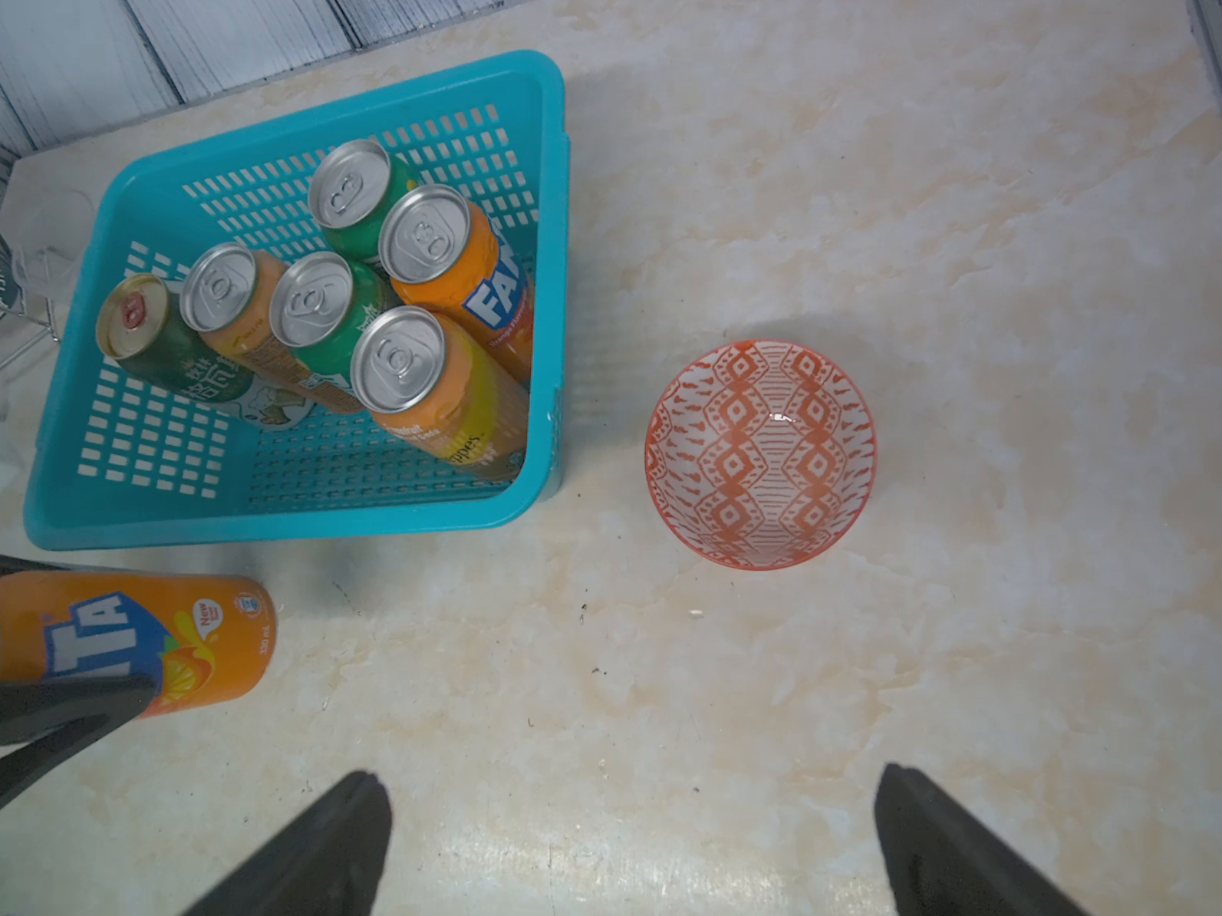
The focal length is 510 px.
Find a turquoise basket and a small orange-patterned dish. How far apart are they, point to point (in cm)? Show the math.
Turquoise basket: at (150, 472), depth ≈ 36.0 cm
Small orange-patterned dish: at (759, 444), depth ≈ 30.6 cm
Gap across the image ≈ 41.4 cm
Depth gap = 36.0 - 30.6 = 5.4 cm
Distance = √(gap across the image² + depth gap²) = √(41.4² + 5.4²) = 41.8 cm
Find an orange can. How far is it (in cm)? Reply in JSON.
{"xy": [447, 255], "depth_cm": 26.1}
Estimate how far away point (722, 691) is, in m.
0.29
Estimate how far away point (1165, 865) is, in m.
0.23
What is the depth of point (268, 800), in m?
0.35
